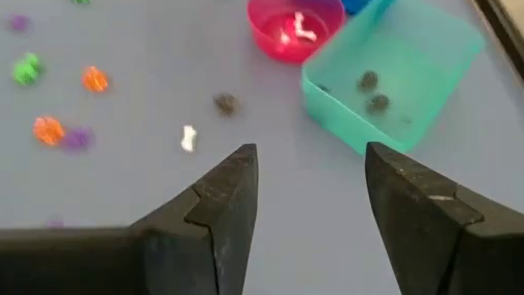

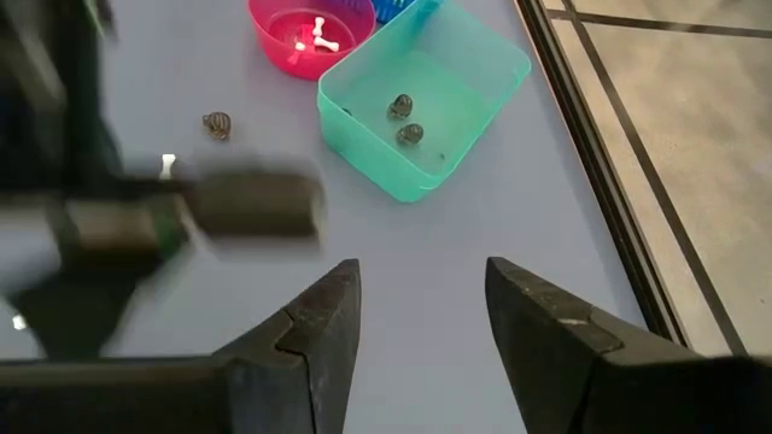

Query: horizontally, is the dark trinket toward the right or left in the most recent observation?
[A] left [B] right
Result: [A]
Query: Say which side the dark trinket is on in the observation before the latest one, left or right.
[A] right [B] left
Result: [A]
